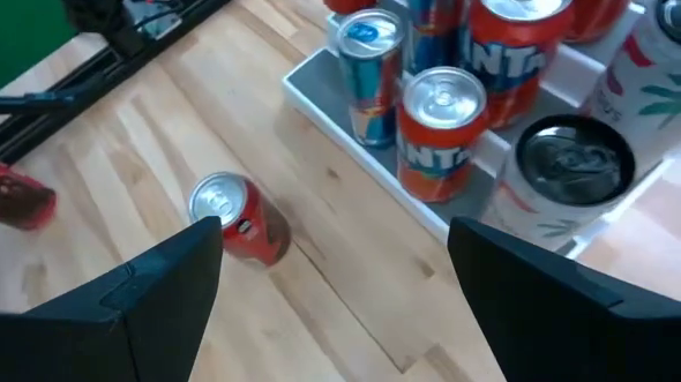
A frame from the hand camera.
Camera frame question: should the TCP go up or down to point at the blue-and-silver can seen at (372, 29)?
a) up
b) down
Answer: a
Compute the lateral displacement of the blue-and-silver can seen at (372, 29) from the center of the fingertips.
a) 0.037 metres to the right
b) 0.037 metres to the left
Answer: a
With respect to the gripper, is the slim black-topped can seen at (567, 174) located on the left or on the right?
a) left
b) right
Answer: b
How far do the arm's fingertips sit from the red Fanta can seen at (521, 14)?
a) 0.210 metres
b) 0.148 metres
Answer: a
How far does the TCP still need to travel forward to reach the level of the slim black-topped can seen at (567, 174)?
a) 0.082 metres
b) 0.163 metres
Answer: a
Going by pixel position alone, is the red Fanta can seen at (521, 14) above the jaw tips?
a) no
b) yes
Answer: b
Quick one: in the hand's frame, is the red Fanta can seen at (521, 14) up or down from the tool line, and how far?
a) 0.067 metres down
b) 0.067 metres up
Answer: b
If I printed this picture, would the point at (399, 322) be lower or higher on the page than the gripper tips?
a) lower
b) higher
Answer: a
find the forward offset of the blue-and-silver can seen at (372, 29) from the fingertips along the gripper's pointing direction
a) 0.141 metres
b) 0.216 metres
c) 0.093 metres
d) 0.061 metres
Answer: b
